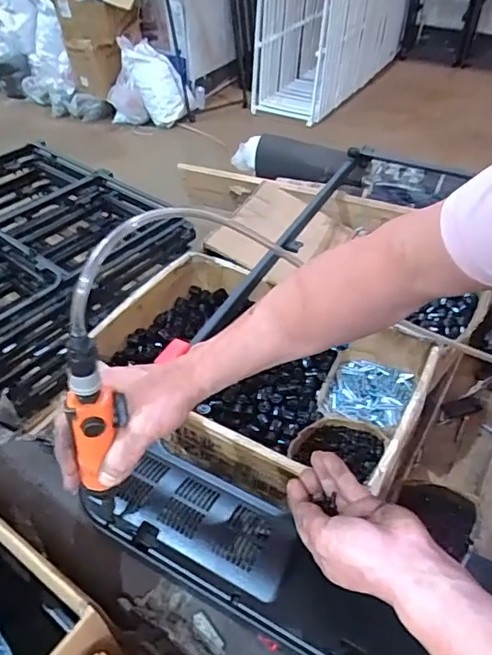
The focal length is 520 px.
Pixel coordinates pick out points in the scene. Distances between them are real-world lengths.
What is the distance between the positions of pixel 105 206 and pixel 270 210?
4.100 feet

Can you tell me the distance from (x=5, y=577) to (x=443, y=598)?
50.5 cm

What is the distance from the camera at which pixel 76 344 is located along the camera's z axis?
0.393 metres

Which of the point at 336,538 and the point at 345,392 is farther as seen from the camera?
the point at 345,392

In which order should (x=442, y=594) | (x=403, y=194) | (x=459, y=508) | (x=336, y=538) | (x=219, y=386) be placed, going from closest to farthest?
(x=442, y=594)
(x=336, y=538)
(x=219, y=386)
(x=459, y=508)
(x=403, y=194)

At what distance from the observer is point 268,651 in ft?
1.725

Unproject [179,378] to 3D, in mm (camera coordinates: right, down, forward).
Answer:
(-62, 47, 486)

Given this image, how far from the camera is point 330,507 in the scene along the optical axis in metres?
0.530

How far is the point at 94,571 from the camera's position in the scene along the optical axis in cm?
60.3

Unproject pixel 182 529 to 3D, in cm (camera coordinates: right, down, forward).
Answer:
(-6.9, 22.0, 56.7)

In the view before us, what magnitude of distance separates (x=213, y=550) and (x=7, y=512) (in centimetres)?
28.5

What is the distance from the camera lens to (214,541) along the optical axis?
1.830 ft

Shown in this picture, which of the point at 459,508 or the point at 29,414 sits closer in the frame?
the point at 459,508

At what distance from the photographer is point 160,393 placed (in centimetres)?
47.8

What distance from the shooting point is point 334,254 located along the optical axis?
480mm

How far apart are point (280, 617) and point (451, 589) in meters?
0.183

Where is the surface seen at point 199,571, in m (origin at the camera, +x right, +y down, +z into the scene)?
(-0.049, 0.253, 0.540)

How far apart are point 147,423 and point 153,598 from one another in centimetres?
23.5

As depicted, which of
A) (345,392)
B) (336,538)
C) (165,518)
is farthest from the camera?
(345,392)

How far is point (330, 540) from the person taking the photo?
456mm

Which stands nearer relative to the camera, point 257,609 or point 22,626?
point 257,609

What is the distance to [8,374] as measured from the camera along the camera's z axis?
5.461 feet

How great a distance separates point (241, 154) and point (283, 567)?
3.899ft
